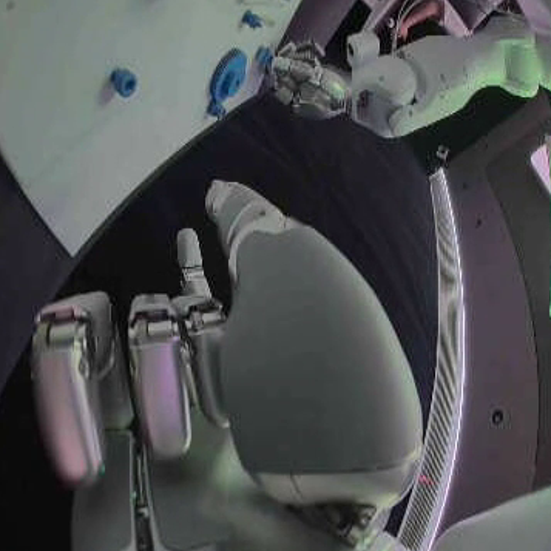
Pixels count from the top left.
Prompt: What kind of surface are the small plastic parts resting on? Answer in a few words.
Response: A flat, whitish surface

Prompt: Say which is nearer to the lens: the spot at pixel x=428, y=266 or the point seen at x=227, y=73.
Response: point seen at x=227, y=73

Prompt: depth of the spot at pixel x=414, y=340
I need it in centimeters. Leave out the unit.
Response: 114

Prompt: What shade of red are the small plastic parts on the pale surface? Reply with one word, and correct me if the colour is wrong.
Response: Blue

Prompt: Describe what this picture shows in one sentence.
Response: A grey robotic hand is seen up close, with another robot arm and hand reaching toward blue parts on a pale surface in the background.

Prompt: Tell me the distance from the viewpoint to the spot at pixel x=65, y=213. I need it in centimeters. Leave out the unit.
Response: 11

